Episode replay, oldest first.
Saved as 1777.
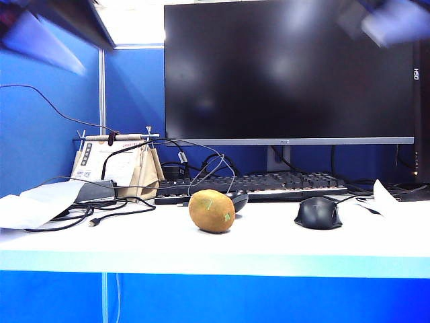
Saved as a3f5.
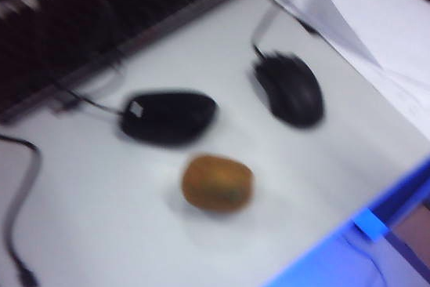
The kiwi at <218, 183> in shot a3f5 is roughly 2.6 inches across.
